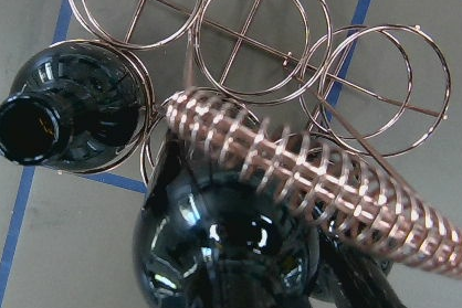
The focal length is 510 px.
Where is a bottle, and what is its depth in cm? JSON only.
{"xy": [62, 103], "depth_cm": 19.3}
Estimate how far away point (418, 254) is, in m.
0.128
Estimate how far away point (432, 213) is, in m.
0.130
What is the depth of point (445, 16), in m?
0.431
